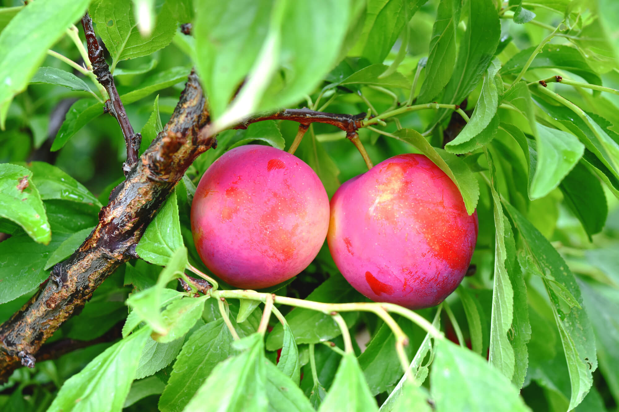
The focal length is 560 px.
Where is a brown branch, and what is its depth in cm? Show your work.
Position in the image: (112, 94)
Edge pixels: (84, 15), (135, 162)
Apparent size = √((135 − 84)² + (162 − 15)²) = 156 px
Physical size ≈ 5.2 cm
Distance from the camera = focal length × physical size ÷ apparent size = 560 × 5.2 ÷ 156 = 18.7 cm
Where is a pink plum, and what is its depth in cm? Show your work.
Position in the image: (402, 232)
Edge pixels: (369, 171), (439, 302)
Apparent size = √((439 − 369)² + (302 − 171)²) = 149 px
Physical size ≈ 5.2 cm
Distance from the camera = focal length × physical size ÷ apparent size = 560 × 5.2 ÷ 149 = 19.5 cm
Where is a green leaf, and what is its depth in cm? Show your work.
Position in the image: (500, 287)
Edge pixels: (487, 152), (508, 378)
Apparent size = √((508 − 487)² + (378 − 152)²) = 227 px
Physical size ≈ 7.3 cm
Distance from the camera = focal length × physical size ÷ apparent size = 560 × 7.3 ÷ 227 = 18.0 cm
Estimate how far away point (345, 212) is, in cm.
20.1
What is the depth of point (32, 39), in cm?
14.1
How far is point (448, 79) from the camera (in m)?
0.204
